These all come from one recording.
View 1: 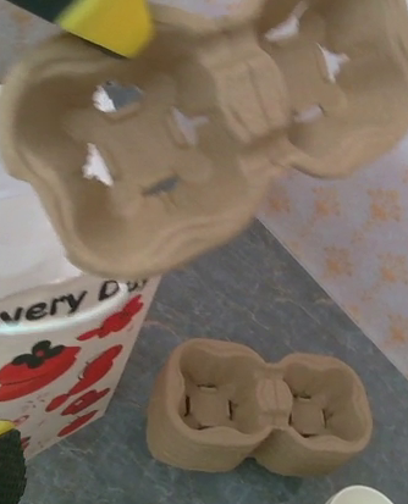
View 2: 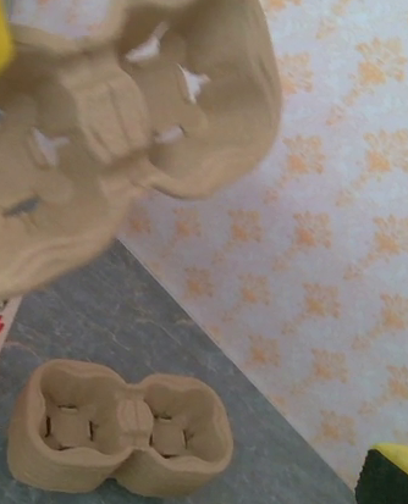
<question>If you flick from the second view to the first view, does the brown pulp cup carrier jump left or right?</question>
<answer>right</answer>
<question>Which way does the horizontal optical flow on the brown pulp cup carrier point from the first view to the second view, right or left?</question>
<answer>left</answer>
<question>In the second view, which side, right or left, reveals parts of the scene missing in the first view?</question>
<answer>right</answer>
